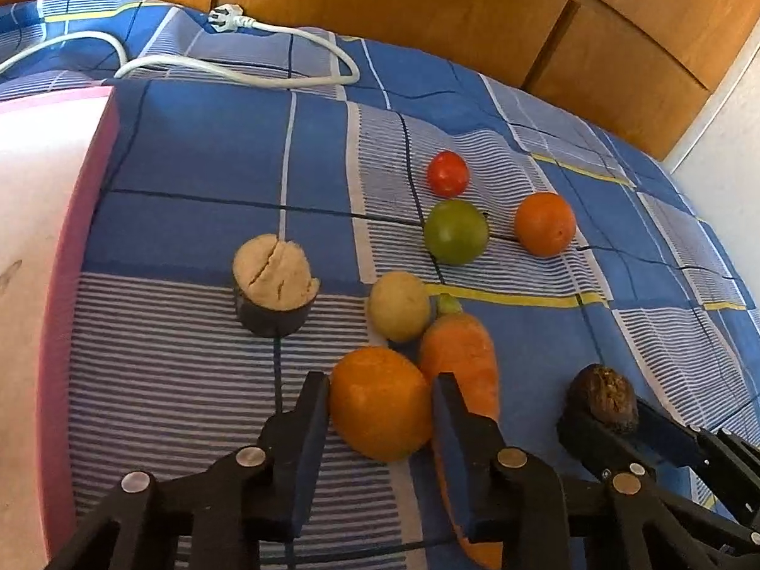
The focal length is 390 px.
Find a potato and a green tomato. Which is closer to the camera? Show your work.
Potato: pixel (399, 306), depth ≈ 15.1 cm
Green tomato: pixel (456, 231), depth ≈ 18.4 cm
Compare the depths: 15.1 < 18.4
Closer to the camera: potato
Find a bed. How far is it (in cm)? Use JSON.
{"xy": [697, 284], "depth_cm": 30.0}
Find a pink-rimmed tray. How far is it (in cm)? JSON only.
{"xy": [58, 304], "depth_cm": 9.7}
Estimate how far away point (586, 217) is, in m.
0.281
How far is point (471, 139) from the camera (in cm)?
28.3
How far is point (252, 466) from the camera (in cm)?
7.5
